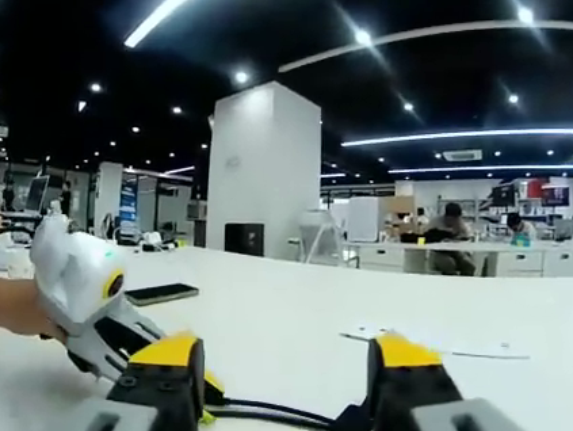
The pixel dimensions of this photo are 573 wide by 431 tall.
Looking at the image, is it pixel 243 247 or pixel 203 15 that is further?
pixel 243 247

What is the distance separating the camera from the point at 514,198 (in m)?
3.426

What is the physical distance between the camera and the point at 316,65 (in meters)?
2.947

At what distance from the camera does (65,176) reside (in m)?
4.609

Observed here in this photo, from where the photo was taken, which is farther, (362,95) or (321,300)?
(362,95)

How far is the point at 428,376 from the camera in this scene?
0.225 feet

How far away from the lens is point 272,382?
0.274 meters

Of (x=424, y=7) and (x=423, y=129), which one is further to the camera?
(x=423, y=129)

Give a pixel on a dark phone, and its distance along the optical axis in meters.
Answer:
(160, 293), 0.549 meters

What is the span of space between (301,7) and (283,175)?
69.04 inches

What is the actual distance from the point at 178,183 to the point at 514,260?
500.1cm

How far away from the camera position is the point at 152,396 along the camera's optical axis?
6.7 cm

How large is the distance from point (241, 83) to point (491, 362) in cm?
362.9

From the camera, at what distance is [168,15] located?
5.443 ft

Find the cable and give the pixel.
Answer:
(268, 414)

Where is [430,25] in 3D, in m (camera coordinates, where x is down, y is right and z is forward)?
(-1.775, 1.369, 1.994)

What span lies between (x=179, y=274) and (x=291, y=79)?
3084 mm

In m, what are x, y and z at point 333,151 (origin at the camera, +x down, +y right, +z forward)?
(-1.169, 0.868, 5.070)

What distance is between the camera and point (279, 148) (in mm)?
3043
